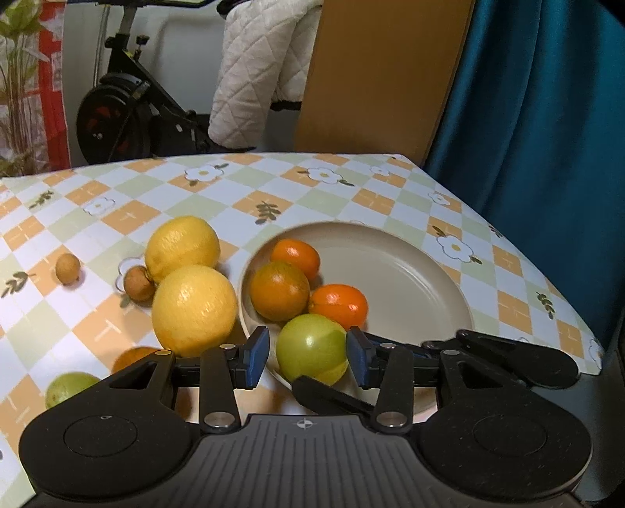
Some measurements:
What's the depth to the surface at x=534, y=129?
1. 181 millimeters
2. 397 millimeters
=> 2
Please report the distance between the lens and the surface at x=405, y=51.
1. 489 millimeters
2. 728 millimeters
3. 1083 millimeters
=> 1
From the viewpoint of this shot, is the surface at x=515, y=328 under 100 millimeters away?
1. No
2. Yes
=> 1
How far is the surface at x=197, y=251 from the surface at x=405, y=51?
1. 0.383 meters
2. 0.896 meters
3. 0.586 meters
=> 3
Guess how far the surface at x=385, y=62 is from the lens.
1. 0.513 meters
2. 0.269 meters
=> 1
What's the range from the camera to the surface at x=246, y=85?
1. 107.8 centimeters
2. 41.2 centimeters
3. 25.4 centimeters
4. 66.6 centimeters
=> 4
